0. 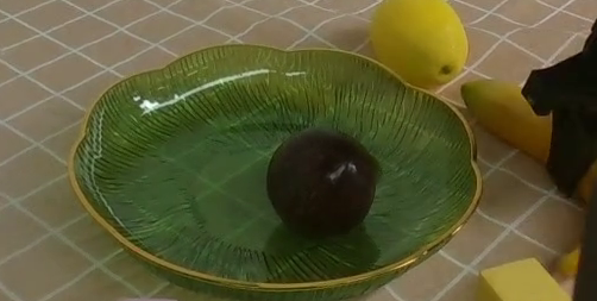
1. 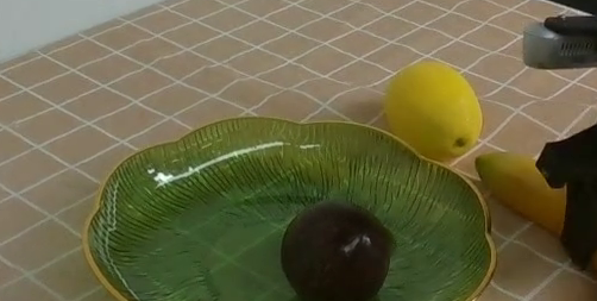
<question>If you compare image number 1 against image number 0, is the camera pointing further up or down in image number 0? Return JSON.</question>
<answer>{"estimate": "down"}</answer>
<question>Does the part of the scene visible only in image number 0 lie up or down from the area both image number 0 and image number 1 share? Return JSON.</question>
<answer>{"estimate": "down"}</answer>
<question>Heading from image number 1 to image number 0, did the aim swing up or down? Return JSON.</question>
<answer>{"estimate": "down"}</answer>
